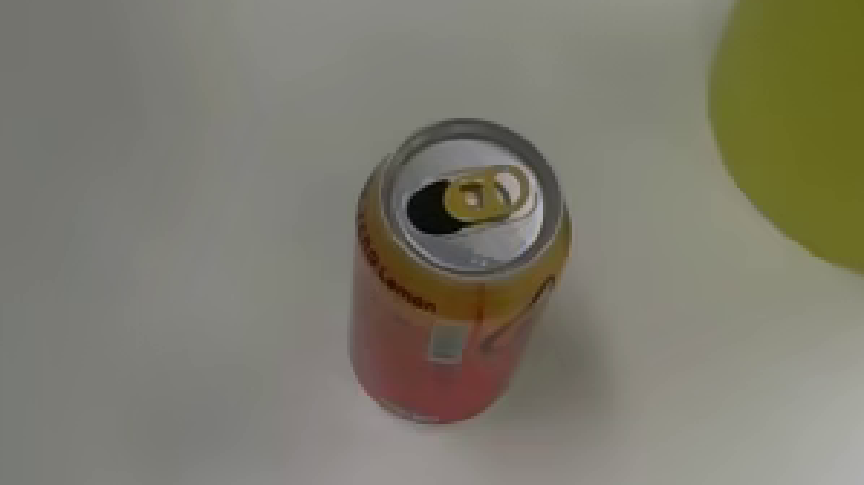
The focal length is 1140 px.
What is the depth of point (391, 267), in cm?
33.3
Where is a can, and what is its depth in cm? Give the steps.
Pixel: (458, 310)
Opposite edges: (353, 265), (557, 279)
Apparent size = √((557 − 353)² + (279 − 265)²) = 204 px
Actual size ≈ 6.2 cm
Distance from the camera = focal length × actual size ÷ apparent size = 1140 × 6.2 ÷ 204 = 34.6 cm
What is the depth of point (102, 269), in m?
0.444
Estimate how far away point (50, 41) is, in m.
0.483
